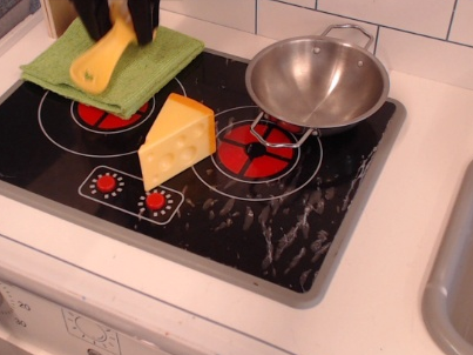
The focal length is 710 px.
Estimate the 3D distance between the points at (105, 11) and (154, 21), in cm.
3.8
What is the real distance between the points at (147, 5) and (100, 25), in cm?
4.9
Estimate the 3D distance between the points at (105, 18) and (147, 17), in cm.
4.7
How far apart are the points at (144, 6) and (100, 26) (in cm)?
4.7
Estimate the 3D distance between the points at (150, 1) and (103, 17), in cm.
5.3
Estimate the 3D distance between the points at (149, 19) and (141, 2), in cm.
1.5
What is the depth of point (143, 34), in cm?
52.9
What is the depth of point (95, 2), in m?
0.525
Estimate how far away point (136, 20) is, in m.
0.519
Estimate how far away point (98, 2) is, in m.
0.535
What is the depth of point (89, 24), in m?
0.528
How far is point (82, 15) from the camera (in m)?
0.523
